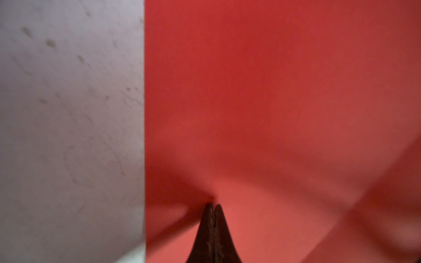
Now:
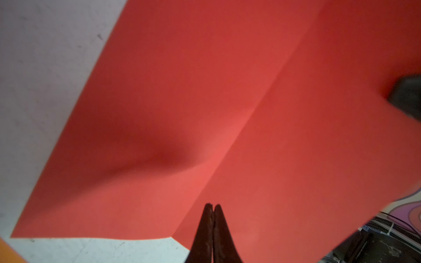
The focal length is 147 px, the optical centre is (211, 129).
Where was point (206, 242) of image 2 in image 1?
on the gripper
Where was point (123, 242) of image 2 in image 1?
out of view
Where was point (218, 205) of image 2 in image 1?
on the gripper
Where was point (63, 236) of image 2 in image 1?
out of view
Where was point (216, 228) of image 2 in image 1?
on the gripper
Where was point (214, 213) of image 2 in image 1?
on the gripper
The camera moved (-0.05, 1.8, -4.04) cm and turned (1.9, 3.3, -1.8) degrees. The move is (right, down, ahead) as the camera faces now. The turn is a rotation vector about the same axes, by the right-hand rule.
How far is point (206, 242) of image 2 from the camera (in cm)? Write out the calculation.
In image 1: it moves with the camera, so can't triangulate
Depth ~ 6.5 cm
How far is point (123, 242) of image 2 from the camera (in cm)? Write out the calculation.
In image 1: out of view, so can't triangulate
Depth ~ 11.8 cm
